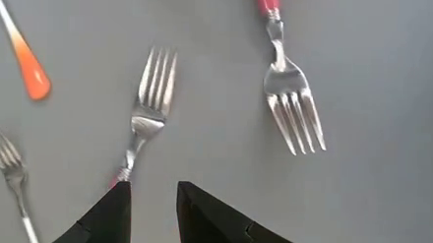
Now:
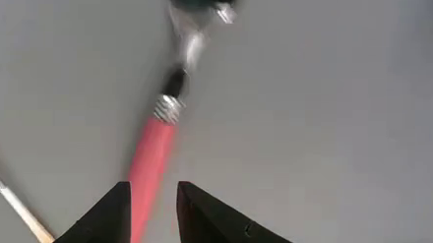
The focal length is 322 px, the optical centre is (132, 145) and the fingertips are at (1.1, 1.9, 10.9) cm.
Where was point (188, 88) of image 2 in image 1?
[138, 165]
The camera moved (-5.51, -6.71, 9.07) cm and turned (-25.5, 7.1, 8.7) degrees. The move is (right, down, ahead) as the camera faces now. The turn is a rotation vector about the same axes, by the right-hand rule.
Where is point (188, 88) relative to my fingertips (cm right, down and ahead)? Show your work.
Same point in image 1: (138, 165)
Lens distortion: small
Without the rotation = (138, 165) rotated by (25.5, -7.1, -8.7) degrees = (88, 17)
Shift in x = 88 - 188 = -100 px
Pixels from centre = 88 - 132 = -44 px
Depth = (focal length × move right - pixels from centre × move ahead) / shift = (322 × (-5.51) - (-44) × 9.07) / (-100) = (-1774.22 - (-399.08)) / (-100) = -1375.14 / (-100) = 13.8 cm
Right of the camera = (x - centre x) × depth / focal length = (188 - 132) × 13.8 / 322 = 2.4 cm
Down from the camera = (y - centre y) × depth / focal length = (88 - 145) × 13.8 / 322 = -2.4 cm
Offset = (right, down, depth) - fingertips = (2.4, -2.4, 13.8) - (1.1, 1.9, 10.9) = (1.3, -4.3, 2.9) cm
Would the fingertips close on that exact spot? no
